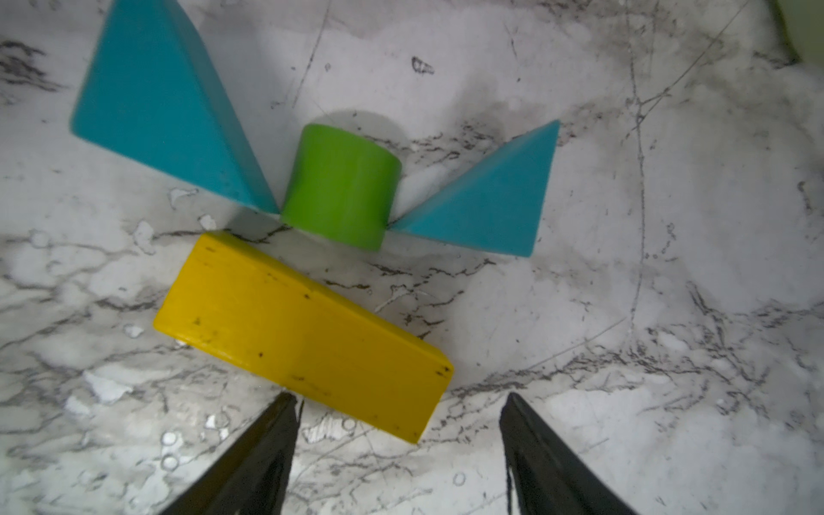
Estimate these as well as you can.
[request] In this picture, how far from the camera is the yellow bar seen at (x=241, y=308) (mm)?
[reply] I'd estimate 83 millimetres.
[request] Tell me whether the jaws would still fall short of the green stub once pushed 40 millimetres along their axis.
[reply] no
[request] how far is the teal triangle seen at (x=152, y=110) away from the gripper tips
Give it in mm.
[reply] Something like 103 millimetres.
